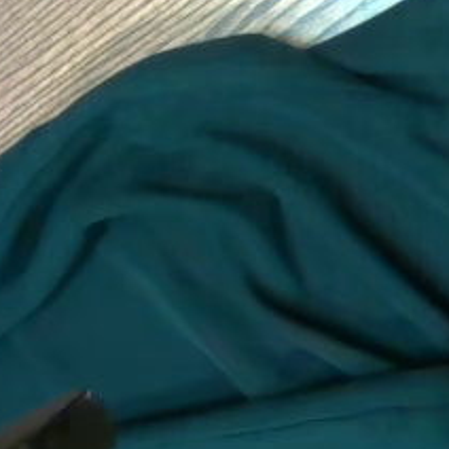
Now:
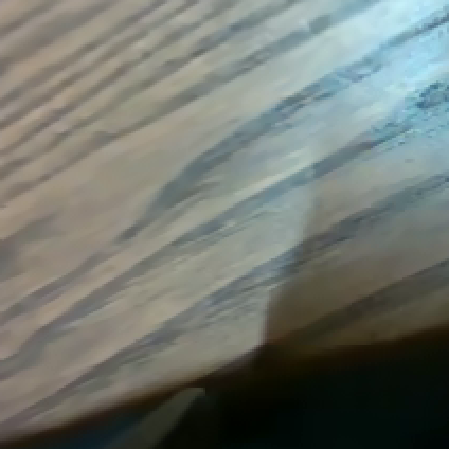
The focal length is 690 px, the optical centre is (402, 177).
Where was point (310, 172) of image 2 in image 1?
out of view
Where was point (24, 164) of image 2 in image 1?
out of view
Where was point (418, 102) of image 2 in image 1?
out of view
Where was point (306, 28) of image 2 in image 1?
out of view
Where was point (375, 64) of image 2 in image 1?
out of view
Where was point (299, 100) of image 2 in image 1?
out of view
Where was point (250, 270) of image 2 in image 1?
out of view
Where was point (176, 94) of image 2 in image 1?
out of view
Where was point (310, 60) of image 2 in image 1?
out of view
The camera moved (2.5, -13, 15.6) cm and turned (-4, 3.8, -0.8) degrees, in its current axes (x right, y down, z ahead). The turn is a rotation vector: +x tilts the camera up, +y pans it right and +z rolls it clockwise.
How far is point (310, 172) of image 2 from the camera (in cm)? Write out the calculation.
Match in image 1: out of view, so can't triangulate
Estimated depth ~ 10.4 cm
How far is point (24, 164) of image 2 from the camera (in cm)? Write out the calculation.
Match in image 1: out of view, so can't triangulate
Estimated depth ~ 11.6 cm
